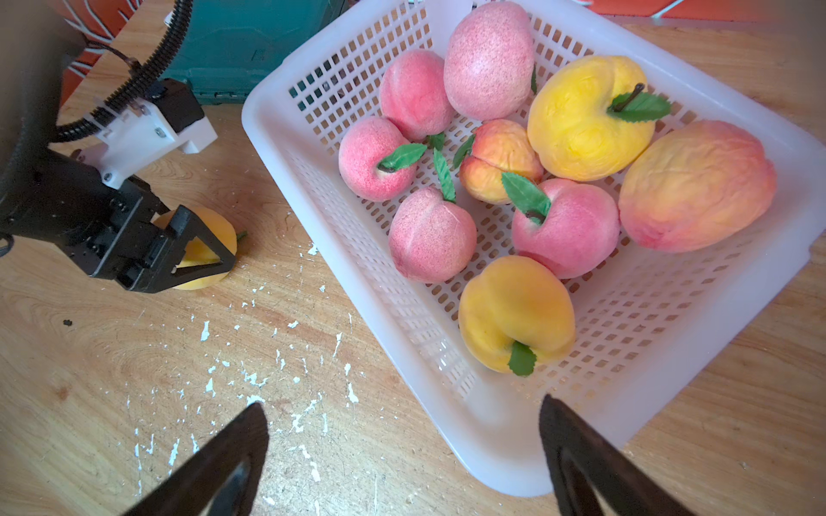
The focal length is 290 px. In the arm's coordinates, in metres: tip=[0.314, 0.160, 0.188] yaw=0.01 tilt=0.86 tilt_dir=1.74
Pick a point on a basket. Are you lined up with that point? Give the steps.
Basket: pixel (256, 121)
Going straight down, the gripper lands at: (428, 401)
Offset right in the picture: about -0.145 m
Offset up in the picture: about 0.205 m
Picture right, in the arm's axes = (cos(yaw), sin(yaw)) = (cos(0.01), sin(0.01)) = (1.000, 0.010)
Picture up, in the arm's axes = (-sin(yaw), cos(yaw)) = (-0.010, 1.000)
Move = offset right * picture right + offset up * picture up = -0.145 * (1.000, 0.010) + 0.205 * (-0.010, 1.000) = (-0.147, 0.204) m
Target = tip + move = (0.314, 0.160) + (-0.147, 0.204) = (0.167, 0.364) m
Distance to move = sqrt((-0.147)^2 + 0.204^2) = 0.251 m
Lined up (within 0.02 m)? 0.251 >= 0.02, so no
